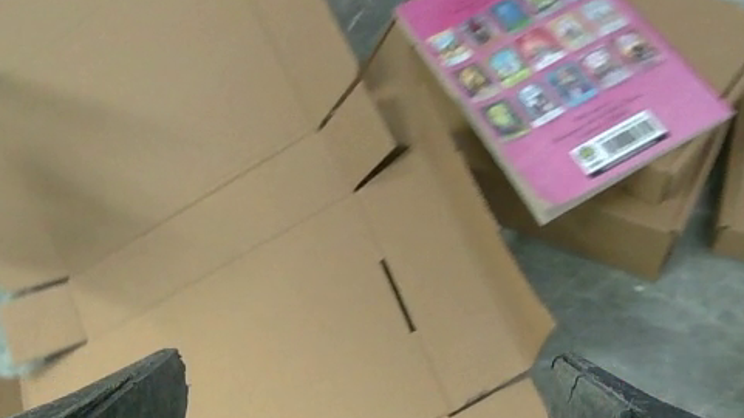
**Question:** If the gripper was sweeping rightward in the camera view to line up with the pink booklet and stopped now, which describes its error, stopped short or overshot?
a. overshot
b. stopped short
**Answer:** b

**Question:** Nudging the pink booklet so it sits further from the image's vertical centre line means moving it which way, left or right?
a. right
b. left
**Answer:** a

